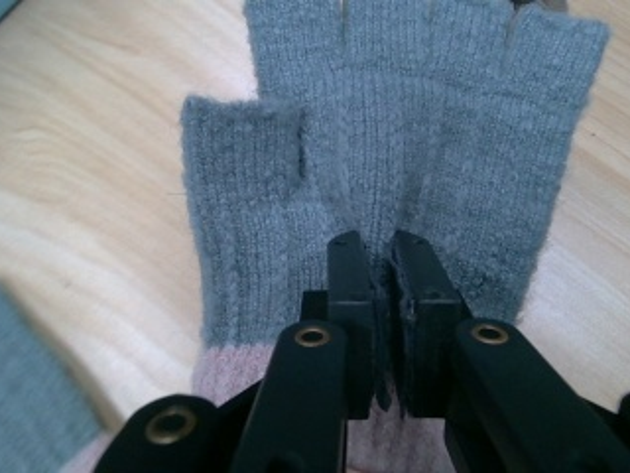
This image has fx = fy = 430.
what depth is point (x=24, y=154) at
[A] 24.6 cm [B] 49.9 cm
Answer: [A]
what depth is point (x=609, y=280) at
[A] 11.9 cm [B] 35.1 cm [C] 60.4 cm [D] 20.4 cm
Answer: [D]
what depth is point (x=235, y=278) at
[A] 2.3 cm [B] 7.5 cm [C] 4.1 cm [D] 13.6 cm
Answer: [D]
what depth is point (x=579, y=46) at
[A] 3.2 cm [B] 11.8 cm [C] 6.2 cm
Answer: [B]
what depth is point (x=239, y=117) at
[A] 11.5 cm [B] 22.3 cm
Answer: [A]
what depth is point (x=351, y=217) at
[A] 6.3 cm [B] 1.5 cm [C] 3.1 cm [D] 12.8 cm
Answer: [D]
